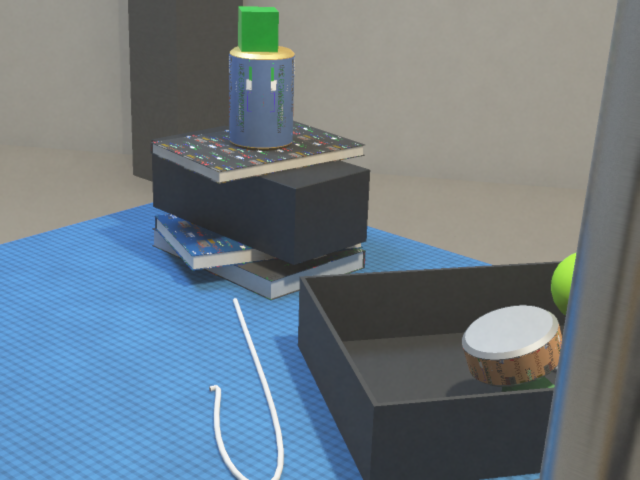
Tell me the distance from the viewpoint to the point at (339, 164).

1196 millimetres.

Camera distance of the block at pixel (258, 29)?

1156 millimetres.

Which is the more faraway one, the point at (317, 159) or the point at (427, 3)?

The point at (427, 3).

